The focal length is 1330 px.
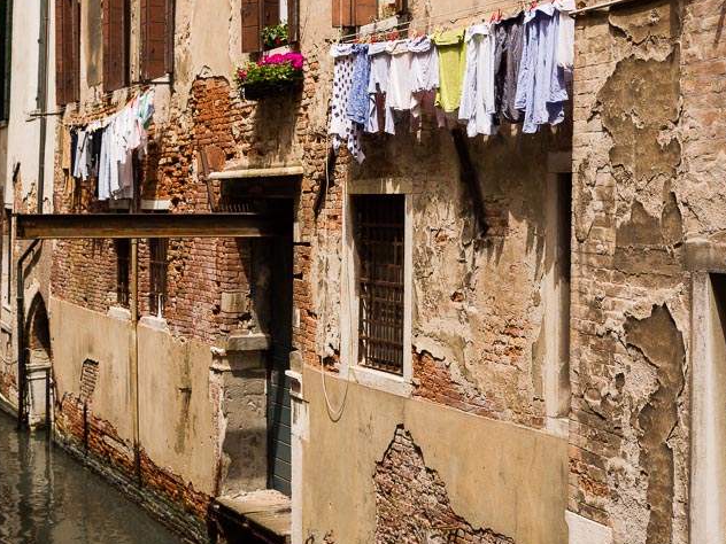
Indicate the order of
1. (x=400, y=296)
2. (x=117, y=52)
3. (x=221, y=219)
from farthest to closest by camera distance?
(x=117, y=52) > (x=221, y=219) > (x=400, y=296)

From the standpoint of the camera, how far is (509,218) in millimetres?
7238

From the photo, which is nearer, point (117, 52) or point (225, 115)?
point (225, 115)

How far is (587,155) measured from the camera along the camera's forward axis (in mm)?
5769

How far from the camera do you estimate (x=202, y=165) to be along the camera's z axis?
12.0 metres

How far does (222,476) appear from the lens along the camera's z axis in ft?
37.7

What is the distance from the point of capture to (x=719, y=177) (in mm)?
5042

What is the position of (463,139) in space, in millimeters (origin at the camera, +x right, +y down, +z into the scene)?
(576, -760, 7585)

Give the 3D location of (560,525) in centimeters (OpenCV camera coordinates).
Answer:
(100, 128, 677)

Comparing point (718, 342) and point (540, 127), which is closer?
point (718, 342)

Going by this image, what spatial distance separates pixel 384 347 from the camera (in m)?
8.87

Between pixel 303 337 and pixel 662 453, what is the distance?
4.87 meters

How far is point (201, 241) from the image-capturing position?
12.0 m

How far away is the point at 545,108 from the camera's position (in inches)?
255

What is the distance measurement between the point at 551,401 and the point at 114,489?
861 centimetres

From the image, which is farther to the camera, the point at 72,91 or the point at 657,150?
the point at 72,91

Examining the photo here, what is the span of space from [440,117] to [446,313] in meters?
1.17

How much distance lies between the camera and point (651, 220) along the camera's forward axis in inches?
212

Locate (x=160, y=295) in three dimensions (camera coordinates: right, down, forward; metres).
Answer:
(-2.06, 0.24, 13.55)

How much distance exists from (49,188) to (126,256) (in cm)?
407

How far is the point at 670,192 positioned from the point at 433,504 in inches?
131

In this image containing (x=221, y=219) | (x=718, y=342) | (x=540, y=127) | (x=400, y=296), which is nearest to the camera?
(x=718, y=342)

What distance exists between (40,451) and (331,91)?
933 centimetres
